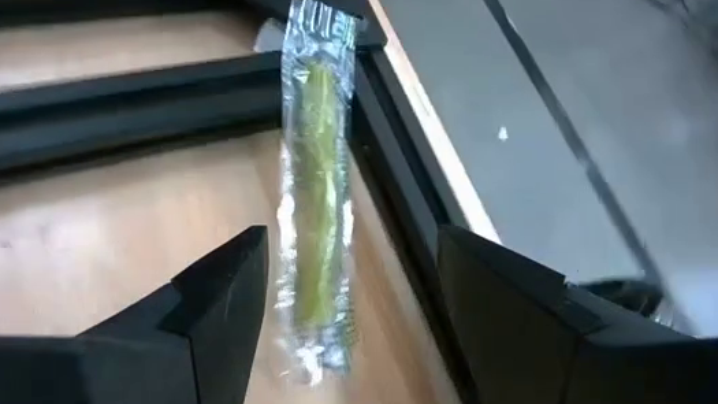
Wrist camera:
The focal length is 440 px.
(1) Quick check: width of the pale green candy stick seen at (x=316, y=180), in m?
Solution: 0.021 meters wide.
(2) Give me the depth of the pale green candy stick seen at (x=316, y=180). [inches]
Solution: Approximately 5.4 inches.
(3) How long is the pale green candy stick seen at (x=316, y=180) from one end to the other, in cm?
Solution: It's 12.5 centimeters long.
